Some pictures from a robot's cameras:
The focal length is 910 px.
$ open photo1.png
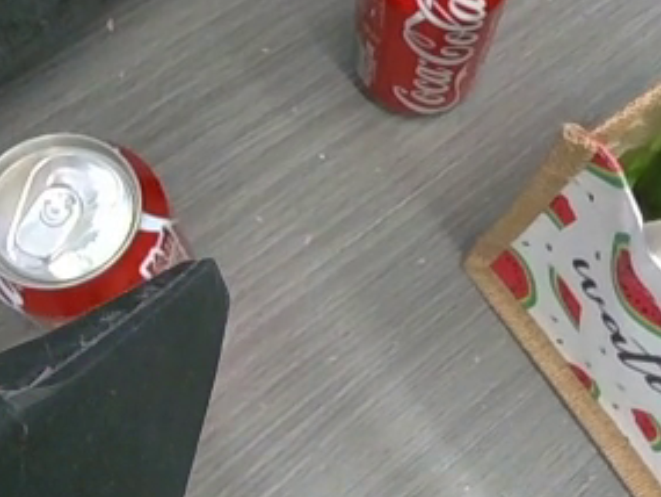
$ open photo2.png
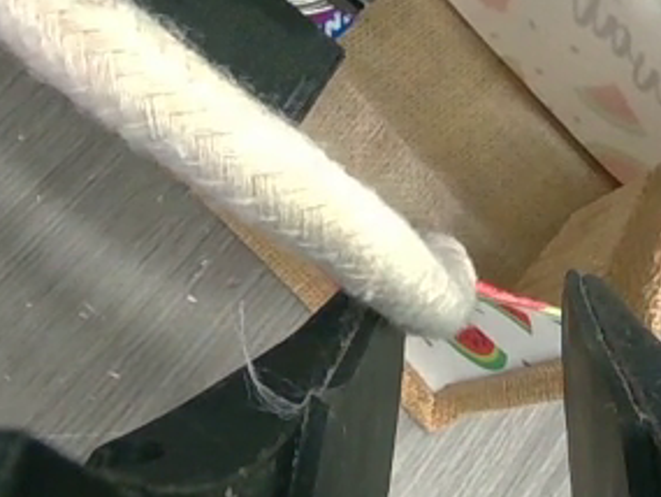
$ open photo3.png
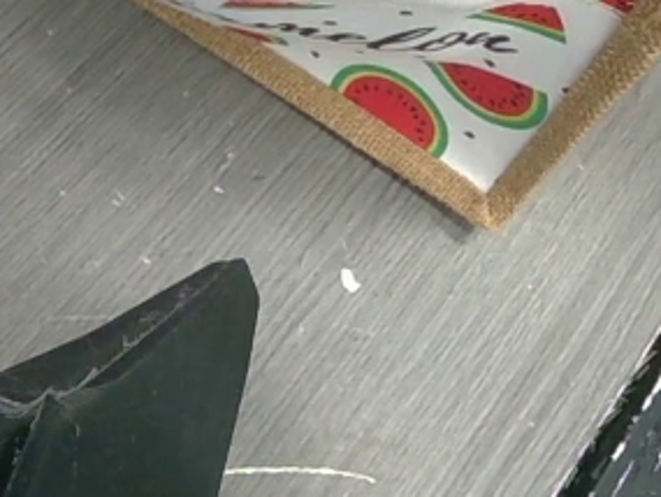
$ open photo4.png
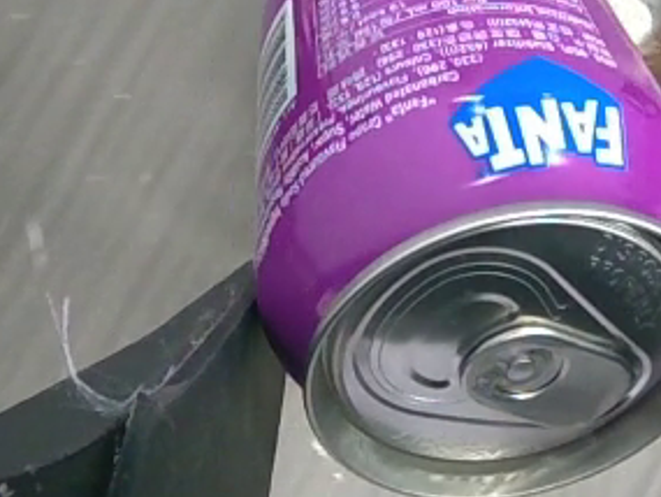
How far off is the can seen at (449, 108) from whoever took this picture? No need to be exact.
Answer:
~11 cm
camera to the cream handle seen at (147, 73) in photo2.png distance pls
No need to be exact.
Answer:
~11 cm
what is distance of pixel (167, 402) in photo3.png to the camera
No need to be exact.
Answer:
~12 cm
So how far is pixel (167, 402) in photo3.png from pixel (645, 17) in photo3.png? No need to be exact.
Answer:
~16 cm
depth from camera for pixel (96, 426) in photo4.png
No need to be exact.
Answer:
~9 cm
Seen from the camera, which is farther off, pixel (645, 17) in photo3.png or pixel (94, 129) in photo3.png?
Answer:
pixel (94, 129) in photo3.png
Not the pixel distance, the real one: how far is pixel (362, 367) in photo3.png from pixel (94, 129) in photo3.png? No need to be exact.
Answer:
~13 cm
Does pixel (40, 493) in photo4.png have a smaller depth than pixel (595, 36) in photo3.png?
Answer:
yep
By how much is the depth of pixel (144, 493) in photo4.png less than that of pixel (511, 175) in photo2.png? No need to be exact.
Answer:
27 cm
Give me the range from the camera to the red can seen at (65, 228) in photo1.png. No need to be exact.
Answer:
~32 cm
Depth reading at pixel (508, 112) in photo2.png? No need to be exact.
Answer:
~36 cm
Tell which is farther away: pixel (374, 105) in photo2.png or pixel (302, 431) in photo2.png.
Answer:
pixel (374, 105) in photo2.png
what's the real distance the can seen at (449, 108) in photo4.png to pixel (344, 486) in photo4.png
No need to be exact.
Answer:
~40 cm
